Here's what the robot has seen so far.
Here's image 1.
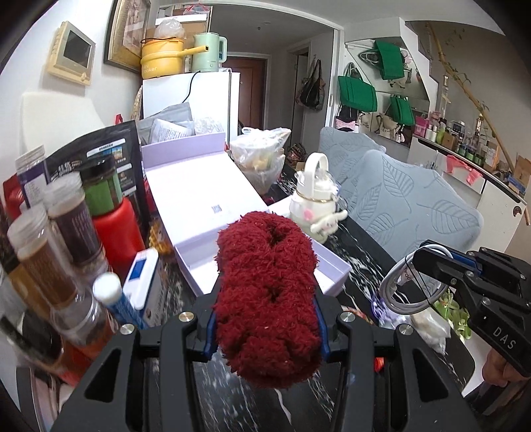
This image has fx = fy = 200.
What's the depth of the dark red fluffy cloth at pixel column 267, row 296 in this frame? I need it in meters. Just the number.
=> 0.085
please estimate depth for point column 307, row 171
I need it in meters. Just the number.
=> 0.348
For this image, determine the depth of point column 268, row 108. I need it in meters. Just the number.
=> 3.373
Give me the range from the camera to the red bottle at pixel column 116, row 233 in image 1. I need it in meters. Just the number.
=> 0.245
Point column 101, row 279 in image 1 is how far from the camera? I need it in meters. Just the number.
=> 0.153
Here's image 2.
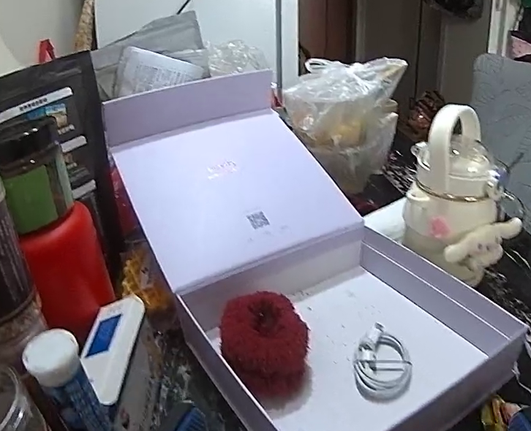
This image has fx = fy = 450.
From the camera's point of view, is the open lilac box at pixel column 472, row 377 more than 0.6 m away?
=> Nope.
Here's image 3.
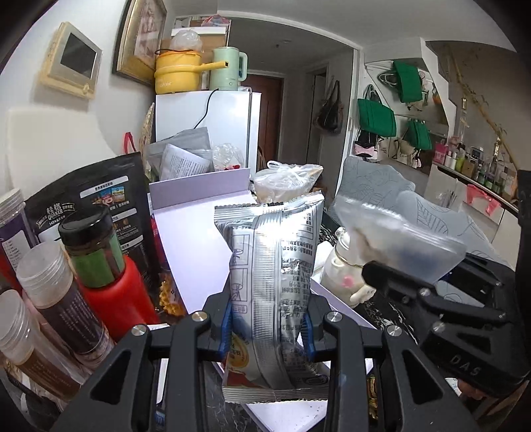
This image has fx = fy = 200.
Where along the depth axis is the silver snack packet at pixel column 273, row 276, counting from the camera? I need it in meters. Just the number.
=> 0.083
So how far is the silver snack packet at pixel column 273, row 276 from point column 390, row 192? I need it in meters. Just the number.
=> 0.845
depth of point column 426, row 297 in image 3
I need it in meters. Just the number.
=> 0.079
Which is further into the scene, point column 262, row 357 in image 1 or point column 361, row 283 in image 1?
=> point column 361, row 283 in image 1
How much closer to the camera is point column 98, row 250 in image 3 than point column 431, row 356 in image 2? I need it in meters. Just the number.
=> 0.213
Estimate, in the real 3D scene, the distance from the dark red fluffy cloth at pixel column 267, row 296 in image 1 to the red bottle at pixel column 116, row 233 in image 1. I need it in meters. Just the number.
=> 0.274
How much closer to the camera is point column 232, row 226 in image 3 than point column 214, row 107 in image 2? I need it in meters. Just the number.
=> 0.463
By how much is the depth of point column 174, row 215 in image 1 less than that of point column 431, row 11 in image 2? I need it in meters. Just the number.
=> 2.381
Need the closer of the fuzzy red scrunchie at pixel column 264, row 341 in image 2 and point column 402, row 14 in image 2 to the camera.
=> fuzzy red scrunchie at pixel column 264, row 341 in image 2
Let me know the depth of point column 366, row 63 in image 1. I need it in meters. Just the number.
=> 1.483
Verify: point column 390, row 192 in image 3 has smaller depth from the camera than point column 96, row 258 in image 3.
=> Nope.
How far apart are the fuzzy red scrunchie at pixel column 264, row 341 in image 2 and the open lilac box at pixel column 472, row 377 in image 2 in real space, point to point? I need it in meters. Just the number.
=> 0.163
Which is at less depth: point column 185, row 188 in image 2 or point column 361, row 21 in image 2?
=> point column 185, row 188 in image 2
